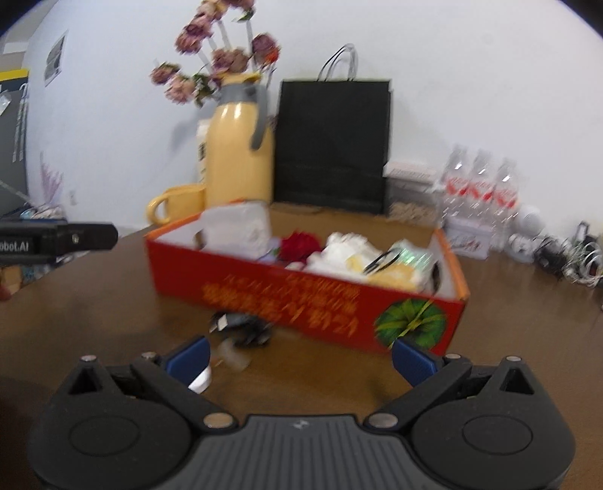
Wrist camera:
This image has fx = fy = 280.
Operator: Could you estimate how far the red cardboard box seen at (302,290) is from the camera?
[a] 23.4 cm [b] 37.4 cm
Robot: [a] 23.4 cm
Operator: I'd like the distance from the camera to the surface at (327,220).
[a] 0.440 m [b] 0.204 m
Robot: [a] 0.440 m
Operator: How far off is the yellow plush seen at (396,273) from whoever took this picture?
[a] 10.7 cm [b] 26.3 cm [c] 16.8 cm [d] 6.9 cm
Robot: [b] 26.3 cm
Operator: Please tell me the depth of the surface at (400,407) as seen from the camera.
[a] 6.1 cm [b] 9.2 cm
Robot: [a] 6.1 cm
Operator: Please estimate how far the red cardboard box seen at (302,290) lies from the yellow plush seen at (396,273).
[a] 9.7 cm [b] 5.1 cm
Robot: [a] 9.7 cm
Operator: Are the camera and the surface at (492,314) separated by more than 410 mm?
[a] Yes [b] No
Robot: [b] No
